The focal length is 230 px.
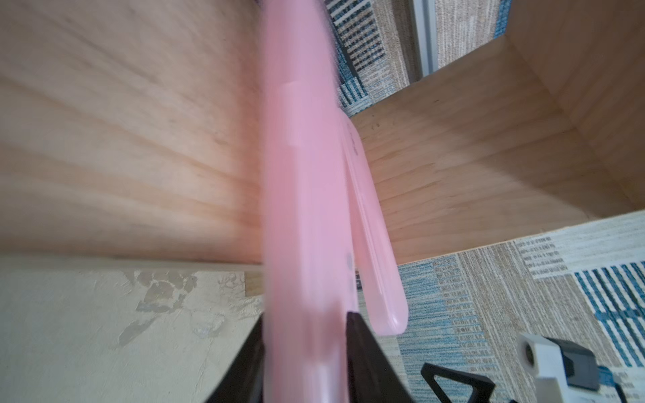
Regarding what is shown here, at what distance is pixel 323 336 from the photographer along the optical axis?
0.076m

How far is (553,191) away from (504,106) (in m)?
0.090

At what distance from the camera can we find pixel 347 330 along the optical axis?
0.274ft

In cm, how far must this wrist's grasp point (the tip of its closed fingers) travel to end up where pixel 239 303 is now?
27.3

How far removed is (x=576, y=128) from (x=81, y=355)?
0.457m

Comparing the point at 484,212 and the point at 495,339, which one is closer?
the point at 484,212

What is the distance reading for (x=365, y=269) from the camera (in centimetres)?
19.0

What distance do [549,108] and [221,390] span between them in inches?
12.30

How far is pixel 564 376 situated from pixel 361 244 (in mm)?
224

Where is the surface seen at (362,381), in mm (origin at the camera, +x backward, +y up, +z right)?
(-69, -53, 15)

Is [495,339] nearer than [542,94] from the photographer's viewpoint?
No

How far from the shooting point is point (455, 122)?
25.0cm

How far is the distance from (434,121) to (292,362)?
0.276m

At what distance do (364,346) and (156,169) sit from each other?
8.1cm

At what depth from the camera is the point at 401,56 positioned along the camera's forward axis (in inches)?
17.97

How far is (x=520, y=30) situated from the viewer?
22.3 cm

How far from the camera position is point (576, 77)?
18.0cm

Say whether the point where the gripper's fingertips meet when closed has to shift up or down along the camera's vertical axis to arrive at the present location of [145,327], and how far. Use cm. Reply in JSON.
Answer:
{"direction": "down", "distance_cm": 7.4}

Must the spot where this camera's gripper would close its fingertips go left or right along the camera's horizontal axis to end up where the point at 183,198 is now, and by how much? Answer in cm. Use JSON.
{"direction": "left", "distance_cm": 3.7}

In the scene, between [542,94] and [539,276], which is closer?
[542,94]

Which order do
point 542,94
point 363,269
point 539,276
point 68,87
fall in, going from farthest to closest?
1. point 539,276
2. point 542,94
3. point 363,269
4. point 68,87

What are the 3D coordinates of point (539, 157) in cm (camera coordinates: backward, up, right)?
(-20.6, 3.3, 20.8)

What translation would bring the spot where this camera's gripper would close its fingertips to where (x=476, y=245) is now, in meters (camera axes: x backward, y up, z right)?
(-0.122, 0.005, 0.159)

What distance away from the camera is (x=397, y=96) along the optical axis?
0.969 feet

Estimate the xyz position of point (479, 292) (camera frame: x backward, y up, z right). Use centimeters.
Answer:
(-54.7, -22.1, 40.8)

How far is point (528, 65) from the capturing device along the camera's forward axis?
0.226 metres

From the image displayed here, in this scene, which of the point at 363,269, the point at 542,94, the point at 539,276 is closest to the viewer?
the point at 363,269
